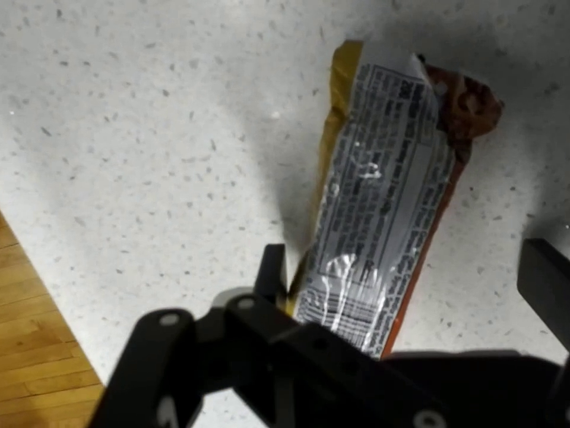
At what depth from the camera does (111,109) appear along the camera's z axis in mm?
170

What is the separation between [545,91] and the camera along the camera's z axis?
13.4cm

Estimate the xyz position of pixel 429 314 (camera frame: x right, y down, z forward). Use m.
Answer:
(0.059, 0.041, 0.173)

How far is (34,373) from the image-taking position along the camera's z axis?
1592mm

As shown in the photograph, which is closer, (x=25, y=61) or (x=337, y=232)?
(x=337, y=232)

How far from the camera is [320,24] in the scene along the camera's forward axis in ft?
0.47

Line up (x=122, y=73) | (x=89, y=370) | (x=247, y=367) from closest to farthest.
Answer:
(x=247, y=367) < (x=122, y=73) < (x=89, y=370)

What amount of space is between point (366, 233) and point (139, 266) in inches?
4.21

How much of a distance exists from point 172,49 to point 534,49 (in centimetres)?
12.1

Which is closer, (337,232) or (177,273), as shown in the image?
(337,232)

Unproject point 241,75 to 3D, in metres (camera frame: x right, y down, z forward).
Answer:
(-0.015, -0.049, 0.154)

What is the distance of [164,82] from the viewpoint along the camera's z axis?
0.529 ft

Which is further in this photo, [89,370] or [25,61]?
[89,370]

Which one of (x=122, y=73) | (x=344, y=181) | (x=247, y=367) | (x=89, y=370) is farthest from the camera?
(x=89, y=370)

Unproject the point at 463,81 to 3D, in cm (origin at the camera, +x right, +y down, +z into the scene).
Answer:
(5.5, -4.1, 12.8)

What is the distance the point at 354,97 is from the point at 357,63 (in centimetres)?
1.0

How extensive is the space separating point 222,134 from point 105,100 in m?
0.05

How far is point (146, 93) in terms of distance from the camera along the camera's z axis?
0.16 m

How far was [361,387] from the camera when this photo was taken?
7.6cm

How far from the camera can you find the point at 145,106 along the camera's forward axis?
166mm

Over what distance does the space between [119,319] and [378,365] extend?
160 mm

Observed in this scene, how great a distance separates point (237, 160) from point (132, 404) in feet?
0.33

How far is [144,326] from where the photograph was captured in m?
0.11
